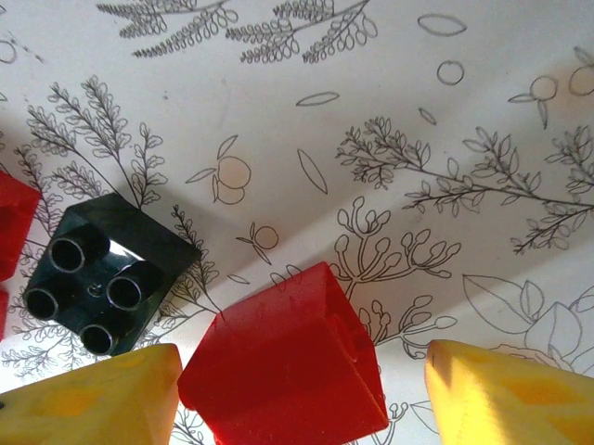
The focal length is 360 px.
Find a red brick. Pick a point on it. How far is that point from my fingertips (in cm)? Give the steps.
Where the fingertips would meet: at (304, 360), depth ≈ 9.3 cm
Red brick: at (288, 366), depth ≈ 7.9 cm
Forward = object depth − fingertip depth = 7.9 − 9.3 = -1.4 cm
Right of the fingertips ≈ -0.4 cm
Down from the fingertips ≈ -0.4 cm
Distance = √(forward² + right² + down²) = √((-1.4)² + (-0.4)² + (-0.4)²) = 1.5 cm
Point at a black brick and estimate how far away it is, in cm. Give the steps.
Location: (97, 273)
Edges: (67, 328), (146, 215)
Size in the image = √((146 − 67)² + (328 − 215)²) = 138 px
Actual size ≈ 3.6 cm
Depth = focal length × actual size / size in the image = 360 × 3.6 / 138 = 9.4 cm
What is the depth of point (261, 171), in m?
0.098
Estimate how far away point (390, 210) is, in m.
0.098
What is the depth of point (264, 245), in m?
0.104
